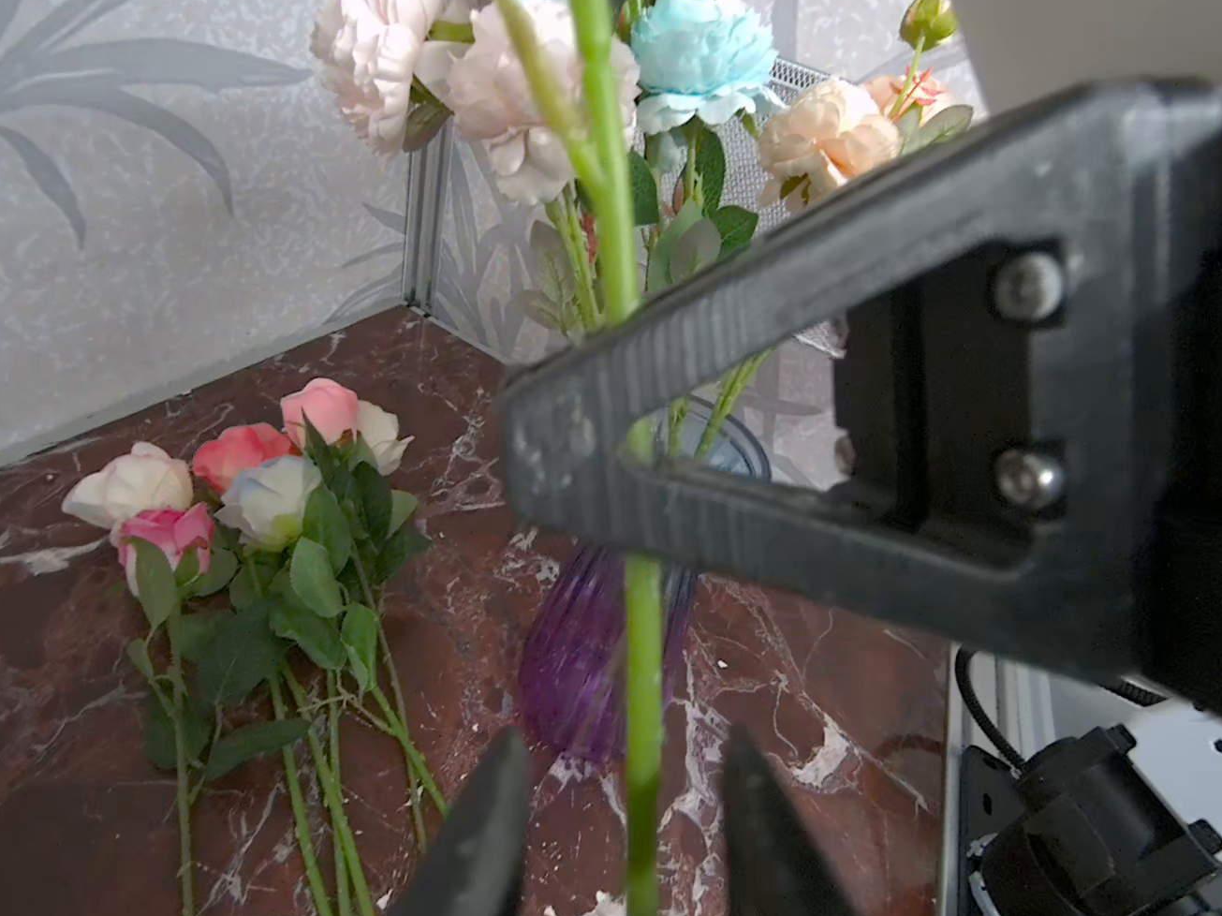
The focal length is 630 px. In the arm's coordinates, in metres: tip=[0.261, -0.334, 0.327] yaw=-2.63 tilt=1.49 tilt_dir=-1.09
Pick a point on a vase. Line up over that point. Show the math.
Vase: at (580, 733)
Going straight down, the gripper lands at: (618, 766)
Error right in the image ≈ 0.050 m, ignoring height (the point only appears left of the landing spot because of the viewpoint)
Error up in the image ≈ 0.187 m
Image right, in the arm's axes = (cos(yaw), sin(yaw)) = (cos(-2.63), sin(-2.63)) = (-0.872, -0.490)
Image up, in the arm's axes = (-sin(yaw), cos(yaw)) = (0.490, -0.872)
Move = error right * image right + error up * image up = 0.050 * (-0.872, -0.490) + 0.187 * (0.490, -0.872) = (0.048, -0.188) m
New position = tip + move = (0.261, -0.334) + (0.048, -0.188) = (0.309, -0.522) m
Distance to move = sqrt(0.048^2 + (-0.188)^2) = 0.194 m
Lined up before the move (within 0.02 m)? 0.194 >= 0.02, so no
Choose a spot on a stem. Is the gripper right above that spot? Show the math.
Stem: at (299, 804)
Going straight down, the gripper lands at: (618, 766)
Error right in the image ≈ -0.104 m
Error up in the image ≈ 0.136 m, ignoring height (the point only appears below the landing spot because of the viewpoint)
Image right, in the arm's axes = (cos(yaw), sin(yaw)) = (cos(-2.63), sin(-2.63)) = (-0.872, -0.490)
Image up, in the arm's axes = (-sin(yaw), cos(yaw)) = (0.490, -0.872)
Move = error right * image right + error up * image up = -0.104 * (-0.872, -0.490) + 0.136 * (0.490, -0.872) = (0.157, -0.068) m
New position = tip + move = (0.261, -0.334) + (0.157, -0.068) = (0.418, -0.402) m
Distance to move = sqrt(0.157^2 + (-0.068)^2) = 0.171 m
Lined up (within 0.02 m)? 0.171 >= 0.02, so no
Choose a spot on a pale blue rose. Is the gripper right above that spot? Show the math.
Pale blue rose: at (704, 50)
Going straight down, the gripper lands at: (618, 766)
Error right in the image ≈ 0.017 m
Error up in the image ≈ 0.223 m
Image right, in the arm's axes = (cos(yaw), sin(yaw)) = (cos(-2.63), sin(-2.63)) = (-0.872, -0.490)
Image up, in the arm's axes = (-sin(yaw), cos(yaw)) = (0.490, -0.872)
Move = error right * image right + error up * image up = 0.017 * (-0.872, -0.490) + 0.223 * (0.490, -0.872) = (0.094, -0.203) m
New position = tip + move = (0.261, -0.334) + (0.094, -0.203) = (0.355, -0.537) m
Distance to move = sqrt(0.094^2 + (-0.203)^2) = 0.224 m
Lined up (within 0.02 m)? 0.224 >= 0.02, so no
